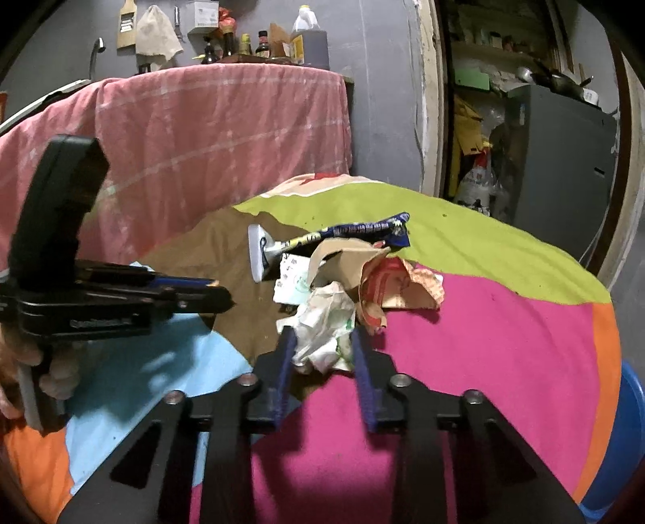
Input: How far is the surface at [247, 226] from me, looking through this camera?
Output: About 27.6 centimeters from the camera.
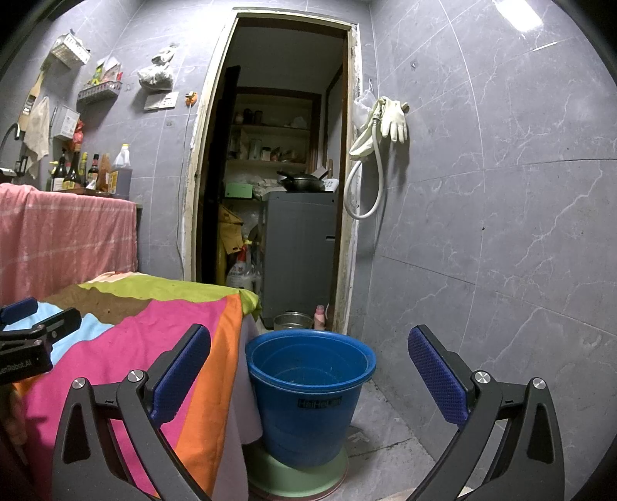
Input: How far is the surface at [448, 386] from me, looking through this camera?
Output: About 6.9 centimeters from the camera.
